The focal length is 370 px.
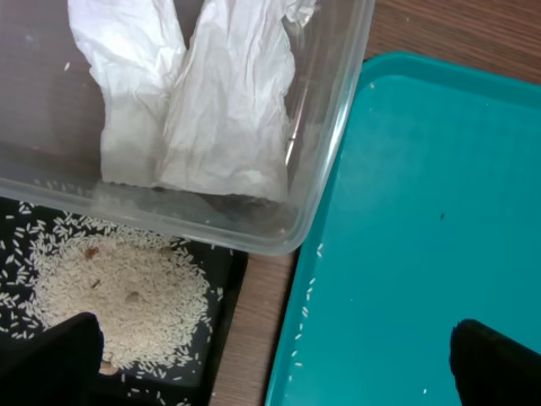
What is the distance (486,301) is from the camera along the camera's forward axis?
313 millimetres

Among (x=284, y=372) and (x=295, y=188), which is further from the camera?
(x=284, y=372)

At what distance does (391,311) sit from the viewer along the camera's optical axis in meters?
0.311

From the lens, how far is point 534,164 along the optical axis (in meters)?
0.298

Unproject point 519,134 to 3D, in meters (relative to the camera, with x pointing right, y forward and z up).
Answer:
(0.204, 0.295, 0.056)

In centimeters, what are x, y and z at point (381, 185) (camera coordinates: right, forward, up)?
(9.0, 29.6, 1.4)

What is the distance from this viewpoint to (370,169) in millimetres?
294

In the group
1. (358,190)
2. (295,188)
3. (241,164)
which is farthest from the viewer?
(358,190)

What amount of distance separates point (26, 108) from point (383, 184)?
0.915 ft

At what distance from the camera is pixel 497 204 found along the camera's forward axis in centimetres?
30.2

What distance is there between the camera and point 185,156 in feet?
0.772

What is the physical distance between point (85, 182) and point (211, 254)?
10.8 centimetres

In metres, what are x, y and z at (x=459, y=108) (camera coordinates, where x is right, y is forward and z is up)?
(0.152, 0.290, 0.076)

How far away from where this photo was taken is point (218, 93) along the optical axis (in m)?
0.242

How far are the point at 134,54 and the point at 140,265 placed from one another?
0.157m

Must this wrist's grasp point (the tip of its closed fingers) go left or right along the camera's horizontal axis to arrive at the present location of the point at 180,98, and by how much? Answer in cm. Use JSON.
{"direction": "left", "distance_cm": 5.8}

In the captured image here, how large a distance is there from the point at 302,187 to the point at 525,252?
232mm

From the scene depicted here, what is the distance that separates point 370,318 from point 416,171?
0.130m

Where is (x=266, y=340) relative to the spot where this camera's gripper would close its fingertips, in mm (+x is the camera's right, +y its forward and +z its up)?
(-4, 217, -83)

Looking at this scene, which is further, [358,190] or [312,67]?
[358,190]

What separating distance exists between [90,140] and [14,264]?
0.385 feet

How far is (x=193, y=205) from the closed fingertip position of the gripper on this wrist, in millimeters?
167

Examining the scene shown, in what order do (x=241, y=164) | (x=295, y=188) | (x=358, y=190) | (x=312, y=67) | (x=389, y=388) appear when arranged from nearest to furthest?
(x=295, y=188) → (x=241, y=164) → (x=312, y=67) → (x=358, y=190) → (x=389, y=388)

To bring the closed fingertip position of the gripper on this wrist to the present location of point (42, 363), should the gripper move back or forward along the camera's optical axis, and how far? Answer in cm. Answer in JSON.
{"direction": "back", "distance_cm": 2.2}

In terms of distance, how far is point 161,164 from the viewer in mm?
237

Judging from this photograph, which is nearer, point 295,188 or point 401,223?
point 295,188

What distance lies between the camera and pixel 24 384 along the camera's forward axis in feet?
0.223
